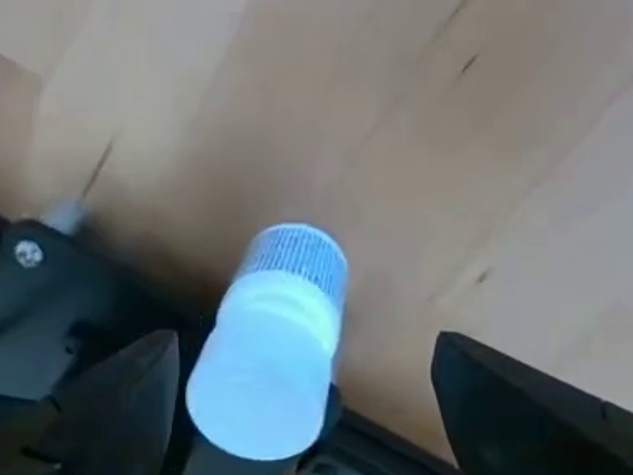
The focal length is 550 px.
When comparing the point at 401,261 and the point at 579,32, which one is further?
the point at 401,261

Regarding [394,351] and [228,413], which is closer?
[228,413]

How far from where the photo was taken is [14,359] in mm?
178

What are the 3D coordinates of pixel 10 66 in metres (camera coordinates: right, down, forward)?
(-0.094, -0.053, 0.160)

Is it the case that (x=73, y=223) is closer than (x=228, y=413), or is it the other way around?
(x=228, y=413)

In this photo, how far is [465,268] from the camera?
177 millimetres

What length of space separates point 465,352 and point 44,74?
14.4 centimetres

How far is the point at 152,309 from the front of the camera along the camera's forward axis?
17.0 cm

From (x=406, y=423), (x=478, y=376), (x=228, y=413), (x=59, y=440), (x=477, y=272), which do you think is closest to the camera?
(x=59, y=440)

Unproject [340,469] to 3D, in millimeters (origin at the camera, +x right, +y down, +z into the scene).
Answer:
(9, 85, 197)

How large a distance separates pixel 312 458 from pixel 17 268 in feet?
0.399

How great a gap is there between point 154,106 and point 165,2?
0.098ft

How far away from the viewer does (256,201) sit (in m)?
0.174

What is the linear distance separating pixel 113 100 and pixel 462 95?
100 millimetres

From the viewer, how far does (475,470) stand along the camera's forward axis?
93 mm

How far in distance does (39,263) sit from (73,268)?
11mm

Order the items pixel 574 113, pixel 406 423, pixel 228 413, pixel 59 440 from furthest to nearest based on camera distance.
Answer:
pixel 406 423, pixel 574 113, pixel 228 413, pixel 59 440

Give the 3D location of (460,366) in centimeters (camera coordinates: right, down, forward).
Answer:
(2.5, 2.3, 9.7)

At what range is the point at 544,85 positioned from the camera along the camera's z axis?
14.6cm

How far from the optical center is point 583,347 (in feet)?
0.612

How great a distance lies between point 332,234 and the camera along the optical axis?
0.177 m

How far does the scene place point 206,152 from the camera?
16.7 centimetres
